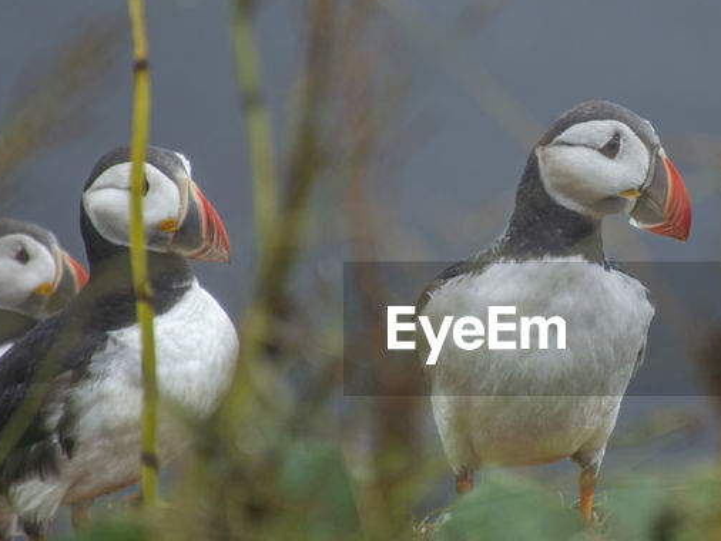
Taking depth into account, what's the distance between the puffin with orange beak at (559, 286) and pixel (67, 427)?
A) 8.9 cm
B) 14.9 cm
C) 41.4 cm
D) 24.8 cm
D)
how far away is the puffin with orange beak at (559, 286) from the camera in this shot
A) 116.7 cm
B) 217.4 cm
A)
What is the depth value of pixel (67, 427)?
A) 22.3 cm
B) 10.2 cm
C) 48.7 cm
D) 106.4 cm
D)
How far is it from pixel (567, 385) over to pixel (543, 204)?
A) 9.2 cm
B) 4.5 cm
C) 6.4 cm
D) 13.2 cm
A)
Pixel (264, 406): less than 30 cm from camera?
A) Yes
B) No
B)
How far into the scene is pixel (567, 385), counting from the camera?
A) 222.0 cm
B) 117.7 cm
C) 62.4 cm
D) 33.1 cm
B)
